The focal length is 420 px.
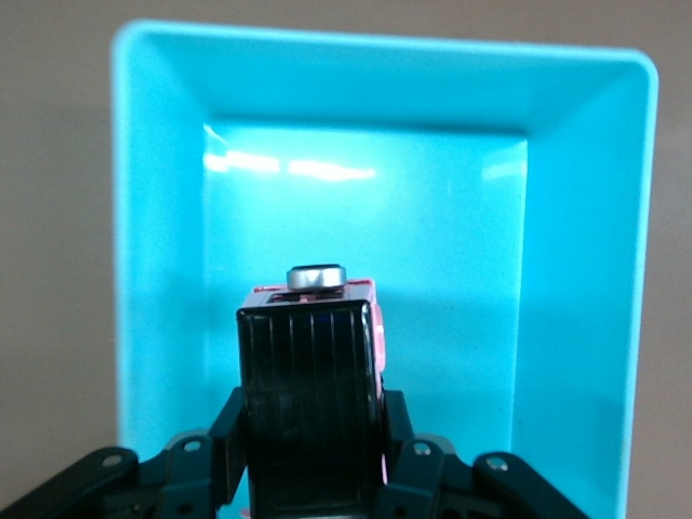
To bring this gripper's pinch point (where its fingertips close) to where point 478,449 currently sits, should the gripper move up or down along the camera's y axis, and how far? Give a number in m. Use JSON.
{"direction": "down", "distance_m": 0.076}

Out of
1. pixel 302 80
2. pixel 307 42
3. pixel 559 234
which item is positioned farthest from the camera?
pixel 559 234

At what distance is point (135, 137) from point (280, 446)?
0.473 feet

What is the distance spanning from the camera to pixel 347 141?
0.912 feet

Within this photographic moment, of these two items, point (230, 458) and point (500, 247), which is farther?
point (500, 247)

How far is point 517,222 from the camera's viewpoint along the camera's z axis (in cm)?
29.2

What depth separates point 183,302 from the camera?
0.240 m

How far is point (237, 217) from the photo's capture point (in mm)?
274

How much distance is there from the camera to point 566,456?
239 millimetres

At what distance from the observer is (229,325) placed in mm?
277

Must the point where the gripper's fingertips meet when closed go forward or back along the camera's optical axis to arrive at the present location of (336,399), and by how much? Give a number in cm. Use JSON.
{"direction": "back", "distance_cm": 3.7}

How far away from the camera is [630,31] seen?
0.292m

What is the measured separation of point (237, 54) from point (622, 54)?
0.552 feet

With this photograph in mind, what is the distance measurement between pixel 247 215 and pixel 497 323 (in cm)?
18.9

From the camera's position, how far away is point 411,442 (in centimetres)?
11.7

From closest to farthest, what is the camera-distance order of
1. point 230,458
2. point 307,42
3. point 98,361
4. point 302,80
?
point 230,458
point 307,42
point 302,80
point 98,361

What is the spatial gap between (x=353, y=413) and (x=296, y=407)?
0.017m

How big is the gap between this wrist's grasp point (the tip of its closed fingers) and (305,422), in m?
0.038

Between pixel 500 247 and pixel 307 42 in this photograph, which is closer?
pixel 307 42

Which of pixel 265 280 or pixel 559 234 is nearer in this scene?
pixel 559 234

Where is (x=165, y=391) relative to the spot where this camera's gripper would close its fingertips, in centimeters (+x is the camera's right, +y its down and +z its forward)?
(-8.5, 0.9, 5.4)

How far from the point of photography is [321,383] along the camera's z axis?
127mm

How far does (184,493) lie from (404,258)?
8.50 inches

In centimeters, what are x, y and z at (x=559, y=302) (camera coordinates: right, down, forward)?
(12.6, 2.5, 25.0)

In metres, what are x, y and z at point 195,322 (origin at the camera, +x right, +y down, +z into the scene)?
(-0.096, 0.038, 0.260)

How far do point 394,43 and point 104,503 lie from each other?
18.2cm

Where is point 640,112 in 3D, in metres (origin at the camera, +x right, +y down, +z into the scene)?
(0.134, -0.068, 0.189)
